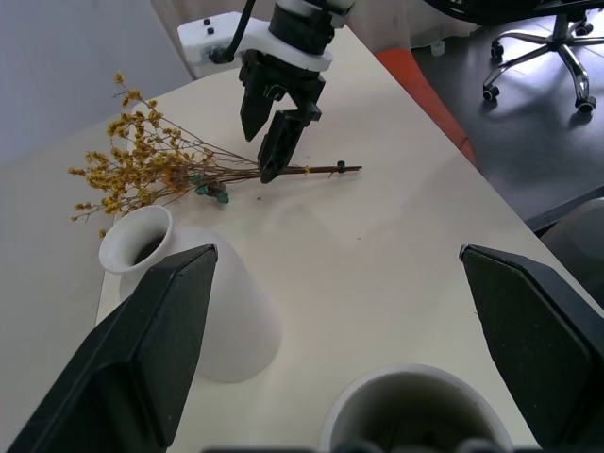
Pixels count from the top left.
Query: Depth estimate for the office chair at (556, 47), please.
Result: Around 154.8cm
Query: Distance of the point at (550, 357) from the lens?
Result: Around 6.7cm
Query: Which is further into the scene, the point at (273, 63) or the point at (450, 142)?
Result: The point at (450, 142)
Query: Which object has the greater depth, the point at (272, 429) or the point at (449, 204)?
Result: The point at (449, 204)
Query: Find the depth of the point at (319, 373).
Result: Around 27.2cm
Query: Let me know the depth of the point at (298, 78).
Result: Around 31.3cm
